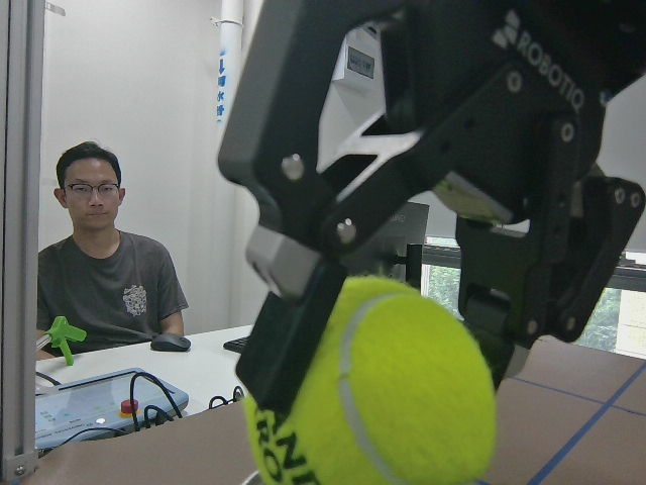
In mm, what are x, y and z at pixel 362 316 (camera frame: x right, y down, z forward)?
(10, 18, 118)

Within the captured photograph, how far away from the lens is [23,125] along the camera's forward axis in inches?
18.89

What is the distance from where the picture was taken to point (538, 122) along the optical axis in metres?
0.13

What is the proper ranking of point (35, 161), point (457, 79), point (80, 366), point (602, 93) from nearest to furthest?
point (457, 79) → point (602, 93) → point (35, 161) → point (80, 366)

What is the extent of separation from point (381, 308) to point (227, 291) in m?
2.58

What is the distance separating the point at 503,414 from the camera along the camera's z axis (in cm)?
73.5

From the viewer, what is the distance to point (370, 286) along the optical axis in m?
0.13

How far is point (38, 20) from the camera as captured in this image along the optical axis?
0.48 m

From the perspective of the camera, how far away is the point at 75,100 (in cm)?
216.9

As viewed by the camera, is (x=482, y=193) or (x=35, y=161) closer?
(x=482, y=193)

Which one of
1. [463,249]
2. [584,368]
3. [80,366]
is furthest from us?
[80,366]

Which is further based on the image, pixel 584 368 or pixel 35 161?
pixel 584 368

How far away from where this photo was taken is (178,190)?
8.372 feet

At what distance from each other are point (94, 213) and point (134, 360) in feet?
1.59

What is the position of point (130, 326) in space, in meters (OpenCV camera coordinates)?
(-0.609, 0.261, 1.484)

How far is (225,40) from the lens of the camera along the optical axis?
2521 mm

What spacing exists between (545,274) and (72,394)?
969 millimetres

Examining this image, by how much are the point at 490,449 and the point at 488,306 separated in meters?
0.06

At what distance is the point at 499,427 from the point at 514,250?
24.80 inches

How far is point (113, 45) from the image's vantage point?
2.26 meters

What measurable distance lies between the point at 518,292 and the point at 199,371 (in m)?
1.07

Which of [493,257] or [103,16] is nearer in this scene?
[493,257]

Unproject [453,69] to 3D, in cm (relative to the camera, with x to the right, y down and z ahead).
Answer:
(3.2, -4.3, 11.5)
